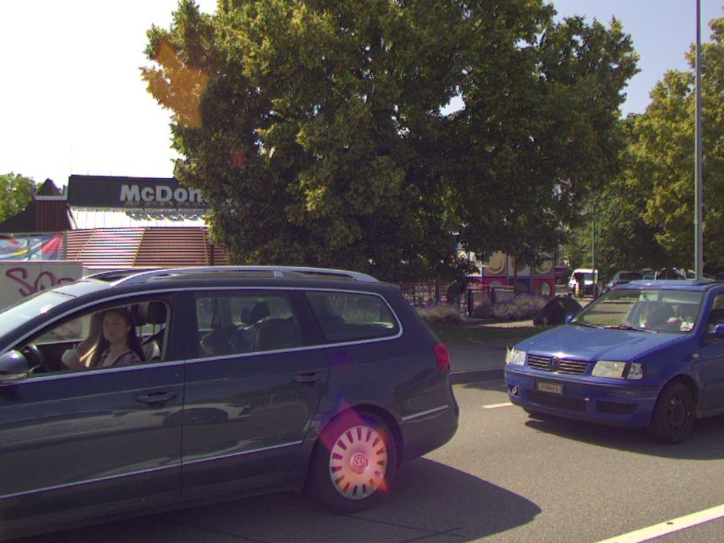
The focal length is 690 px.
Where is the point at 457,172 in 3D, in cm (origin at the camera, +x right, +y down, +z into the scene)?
(213, -218, 1611)

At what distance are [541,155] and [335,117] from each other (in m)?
4.88

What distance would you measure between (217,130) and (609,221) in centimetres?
2880

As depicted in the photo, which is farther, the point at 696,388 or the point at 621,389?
the point at 696,388

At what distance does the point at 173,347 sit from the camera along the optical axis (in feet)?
12.4

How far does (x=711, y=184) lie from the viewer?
88.7 ft

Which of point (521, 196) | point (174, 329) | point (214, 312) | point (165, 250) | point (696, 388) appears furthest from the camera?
point (165, 250)

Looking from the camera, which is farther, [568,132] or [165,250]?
[165,250]

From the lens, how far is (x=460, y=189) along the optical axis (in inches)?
648

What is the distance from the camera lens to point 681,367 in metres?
6.54

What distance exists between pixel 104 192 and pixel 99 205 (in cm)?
87

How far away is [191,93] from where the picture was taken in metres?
13.9

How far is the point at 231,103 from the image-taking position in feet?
47.8

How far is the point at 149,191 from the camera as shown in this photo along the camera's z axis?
27.3m

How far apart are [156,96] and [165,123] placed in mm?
665

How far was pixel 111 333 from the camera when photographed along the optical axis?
12.9 ft

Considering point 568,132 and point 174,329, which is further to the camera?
point 568,132

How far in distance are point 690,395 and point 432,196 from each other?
1123 centimetres

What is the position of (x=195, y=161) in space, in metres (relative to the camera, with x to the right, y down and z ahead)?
(-3.44, -2.19, 13.86)

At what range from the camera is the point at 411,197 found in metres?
14.4

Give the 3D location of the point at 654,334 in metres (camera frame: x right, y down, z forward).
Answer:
(2.60, 0.55, 6.55)

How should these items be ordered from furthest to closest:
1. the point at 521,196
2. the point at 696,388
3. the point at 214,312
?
the point at 521,196
the point at 696,388
the point at 214,312

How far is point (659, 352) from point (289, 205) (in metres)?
7.94
